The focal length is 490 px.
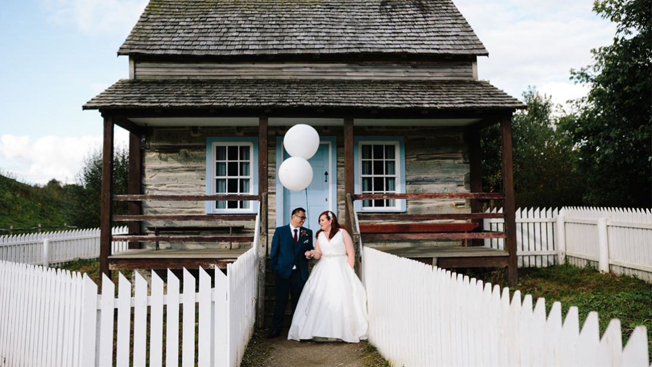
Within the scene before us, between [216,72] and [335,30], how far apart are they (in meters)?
3.22

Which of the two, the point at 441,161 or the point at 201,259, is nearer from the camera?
the point at 201,259

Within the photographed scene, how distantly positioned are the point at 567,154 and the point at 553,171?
239cm

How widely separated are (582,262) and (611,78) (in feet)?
29.6

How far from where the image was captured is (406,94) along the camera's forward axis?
10.7 meters

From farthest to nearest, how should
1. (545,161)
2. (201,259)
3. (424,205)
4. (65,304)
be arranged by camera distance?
(545,161), (424,205), (201,259), (65,304)

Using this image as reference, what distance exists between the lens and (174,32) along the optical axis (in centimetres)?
1227

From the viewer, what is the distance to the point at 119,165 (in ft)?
82.2

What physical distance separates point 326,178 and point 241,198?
2.78 m

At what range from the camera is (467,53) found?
11844mm

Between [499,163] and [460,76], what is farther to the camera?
[499,163]

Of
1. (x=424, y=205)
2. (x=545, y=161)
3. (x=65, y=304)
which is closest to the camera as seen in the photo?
(x=65, y=304)

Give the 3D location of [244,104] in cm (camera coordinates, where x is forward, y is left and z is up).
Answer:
(991, 165, 160)

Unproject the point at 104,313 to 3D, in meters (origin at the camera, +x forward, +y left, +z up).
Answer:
(4.52, 2.03, -1.20)

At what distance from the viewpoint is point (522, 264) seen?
13.1m

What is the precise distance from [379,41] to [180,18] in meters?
5.20

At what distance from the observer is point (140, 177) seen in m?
11.8

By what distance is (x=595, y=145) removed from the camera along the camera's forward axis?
19344 mm

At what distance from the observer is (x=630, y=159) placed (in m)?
17.2

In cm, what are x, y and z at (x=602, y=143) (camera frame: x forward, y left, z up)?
(1834, -1029, 150)

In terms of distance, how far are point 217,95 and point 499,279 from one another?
7319 mm

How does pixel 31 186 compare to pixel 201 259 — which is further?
pixel 31 186

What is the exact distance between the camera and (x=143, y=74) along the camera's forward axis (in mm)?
11781
